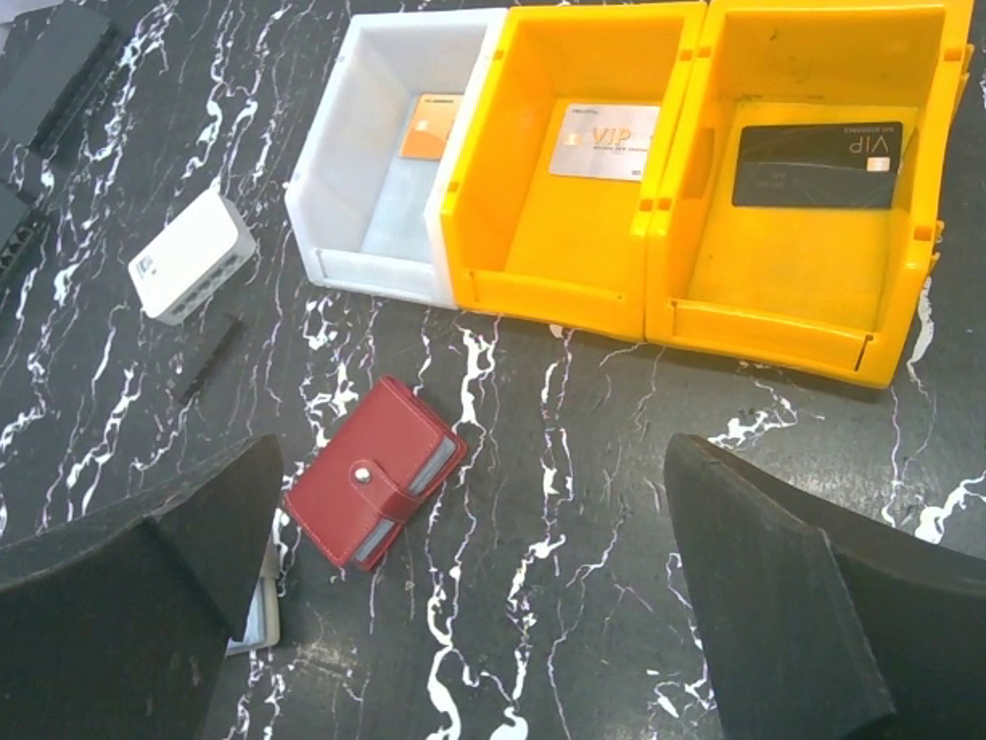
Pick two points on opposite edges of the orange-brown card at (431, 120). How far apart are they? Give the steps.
Real size ≈ 5.3 cm
Opposite edges: (419, 159), (441, 93)
Size in pixels = sqrt((441 - 419)^2 + (159 - 93)^2) = 70 px
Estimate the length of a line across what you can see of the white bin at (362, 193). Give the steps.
Real size ≈ 18.5 cm
Opposite edges: (363, 291), (411, 13)
Size in pixels = sqrt((411 - 363)^2 + (291 - 13)^2) = 282 px
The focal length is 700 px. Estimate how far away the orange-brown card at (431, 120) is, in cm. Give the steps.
Distance = focal length * real size / size in pixels = 700 * 5.3 / 70 = 53.0 cm
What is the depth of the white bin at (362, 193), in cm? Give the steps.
Distance = focal length * real size / size in pixels = 700 * 18.5 / 282 = 45.9 cm
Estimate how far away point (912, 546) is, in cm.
8.2
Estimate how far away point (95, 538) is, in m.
0.091
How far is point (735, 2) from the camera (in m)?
0.362
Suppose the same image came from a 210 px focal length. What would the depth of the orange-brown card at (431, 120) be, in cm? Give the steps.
Distance = focal length * real size / size in pixels = 210 * 5.3 / 70 = 15.9 cm
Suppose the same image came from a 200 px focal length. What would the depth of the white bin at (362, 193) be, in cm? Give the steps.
Distance = focal length * real size / size in pixels = 200 * 18.5 / 282 = 13.1 cm
